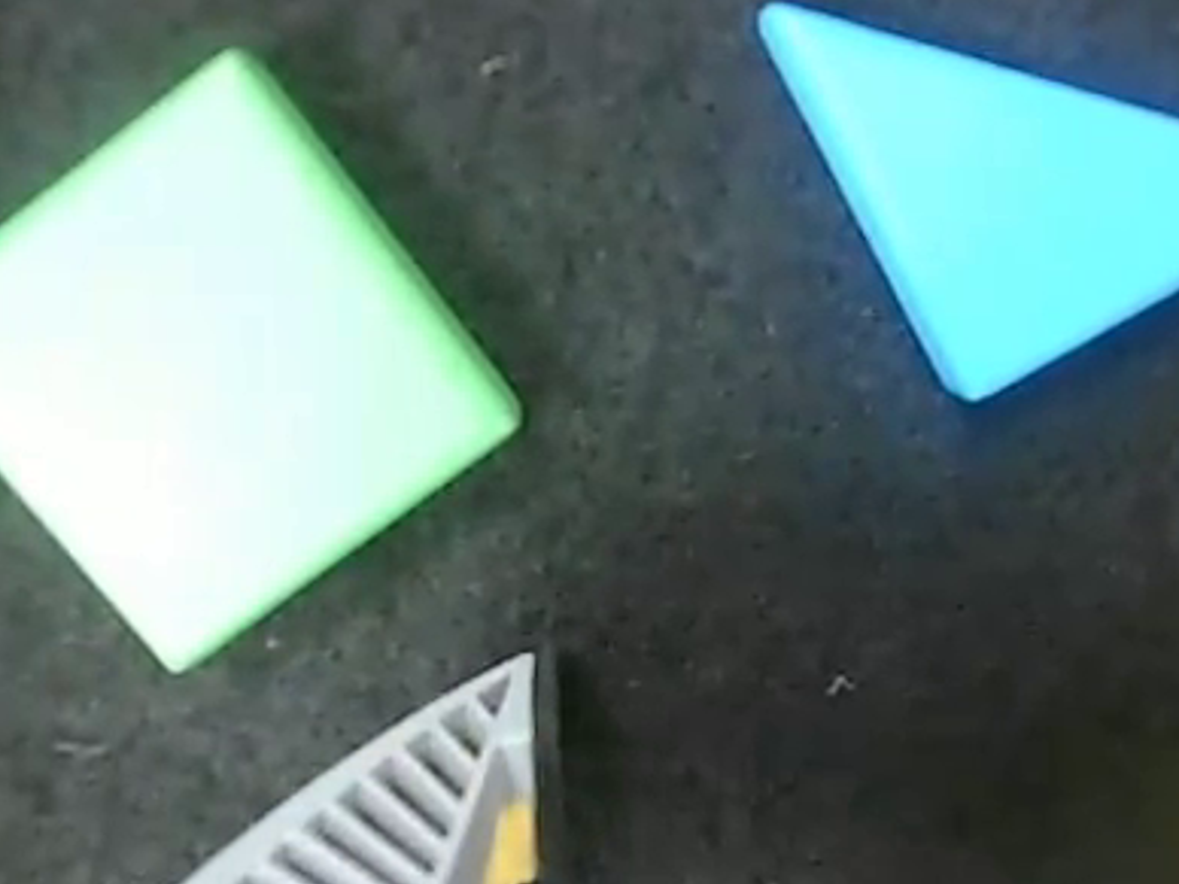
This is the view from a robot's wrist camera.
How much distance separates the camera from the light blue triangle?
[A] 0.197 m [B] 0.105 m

B

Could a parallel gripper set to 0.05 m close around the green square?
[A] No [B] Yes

B

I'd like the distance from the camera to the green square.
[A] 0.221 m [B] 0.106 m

B

